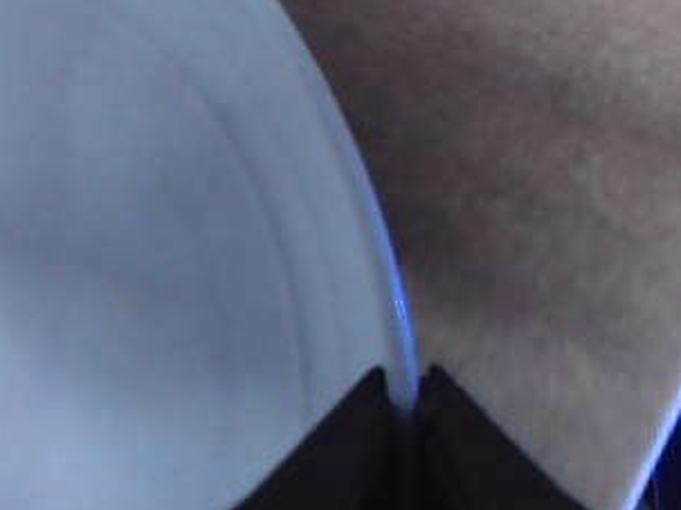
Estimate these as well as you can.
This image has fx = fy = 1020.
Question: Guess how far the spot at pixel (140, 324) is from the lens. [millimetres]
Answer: 179 mm

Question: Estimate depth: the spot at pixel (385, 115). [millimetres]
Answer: 199 mm

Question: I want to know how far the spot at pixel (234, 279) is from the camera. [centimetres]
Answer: 16.9 cm

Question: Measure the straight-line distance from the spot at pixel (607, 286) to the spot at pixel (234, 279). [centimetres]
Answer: 7.1 cm

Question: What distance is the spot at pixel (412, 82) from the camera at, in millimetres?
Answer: 197 mm

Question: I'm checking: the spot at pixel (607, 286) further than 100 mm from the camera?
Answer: Yes

